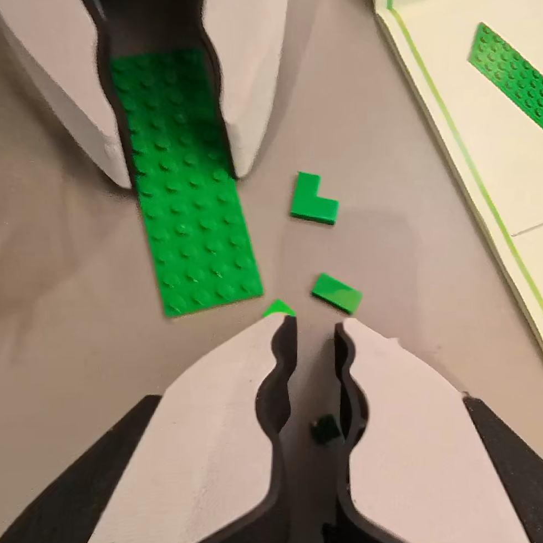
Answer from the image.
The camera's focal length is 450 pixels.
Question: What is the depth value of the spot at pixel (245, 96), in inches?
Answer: 5.8 inches from the camera.

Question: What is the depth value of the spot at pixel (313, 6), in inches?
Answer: 7.6 inches from the camera.

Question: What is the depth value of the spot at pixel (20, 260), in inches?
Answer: 6.3 inches from the camera.

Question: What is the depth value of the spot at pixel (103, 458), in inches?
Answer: 3.1 inches from the camera.

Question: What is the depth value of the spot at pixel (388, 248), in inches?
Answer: 6.2 inches from the camera.

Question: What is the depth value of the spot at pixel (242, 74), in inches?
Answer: 5.7 inches from the camera.

